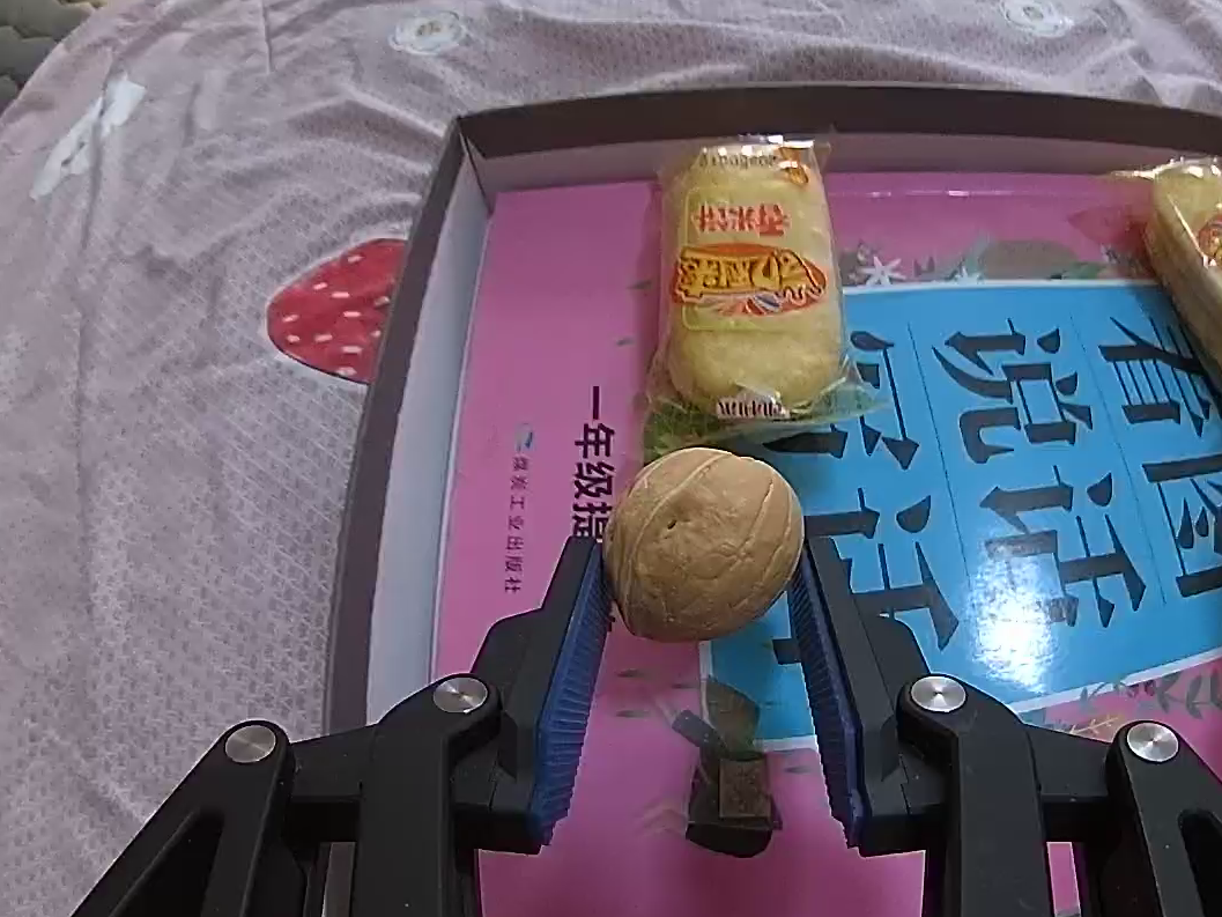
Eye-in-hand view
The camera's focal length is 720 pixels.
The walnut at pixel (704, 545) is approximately 32 mm in width.
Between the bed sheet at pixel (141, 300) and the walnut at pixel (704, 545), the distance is 231 mm.
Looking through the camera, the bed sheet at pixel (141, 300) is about 199 mm away.
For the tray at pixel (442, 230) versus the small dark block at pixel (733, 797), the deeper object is the tray.
